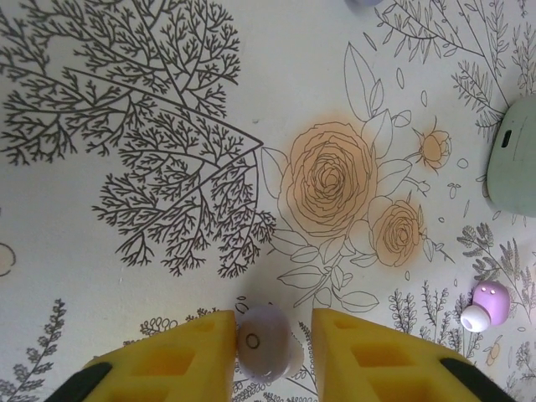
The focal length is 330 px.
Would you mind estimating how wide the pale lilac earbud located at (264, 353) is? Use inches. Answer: 0.6
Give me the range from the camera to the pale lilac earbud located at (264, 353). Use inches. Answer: 3.5
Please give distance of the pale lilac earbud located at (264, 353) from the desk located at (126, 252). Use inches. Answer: 1.8
